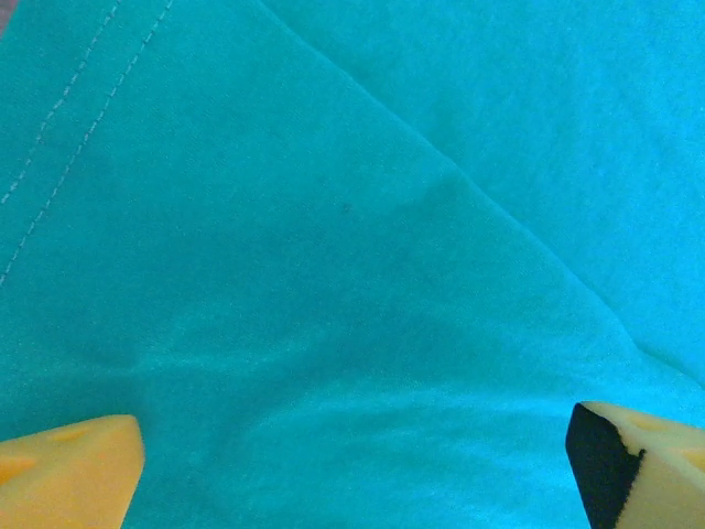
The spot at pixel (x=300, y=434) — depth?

113 mm

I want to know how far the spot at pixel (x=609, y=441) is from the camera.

80 mm

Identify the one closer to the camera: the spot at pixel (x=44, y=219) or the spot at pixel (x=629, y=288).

the spot at pixel (x=44, y=219)

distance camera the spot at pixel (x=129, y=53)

86 mm

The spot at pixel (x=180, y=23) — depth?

87 mm

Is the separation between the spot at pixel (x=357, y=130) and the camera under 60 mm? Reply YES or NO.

NO

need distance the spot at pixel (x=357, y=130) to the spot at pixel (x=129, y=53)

49 mm

